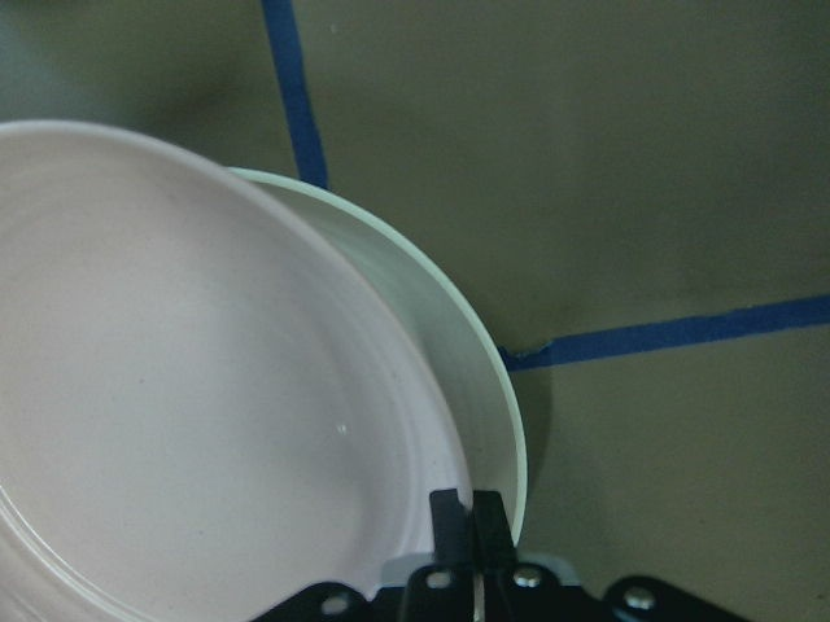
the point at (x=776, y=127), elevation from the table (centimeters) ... 0.0
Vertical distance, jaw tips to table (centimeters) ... 6.3
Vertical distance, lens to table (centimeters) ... 20.7
